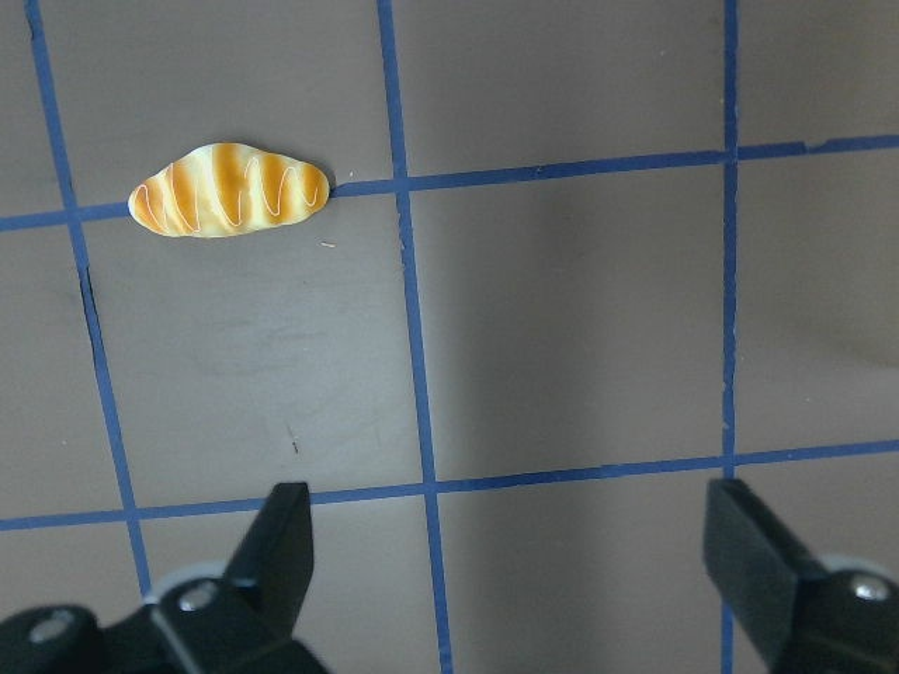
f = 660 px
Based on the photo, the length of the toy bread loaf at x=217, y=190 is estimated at 0.128 meters.
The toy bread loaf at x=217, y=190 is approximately 0.060 meters in width.
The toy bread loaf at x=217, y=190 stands 0.037 meters high.
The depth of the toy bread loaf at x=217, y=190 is 0.430 meters.
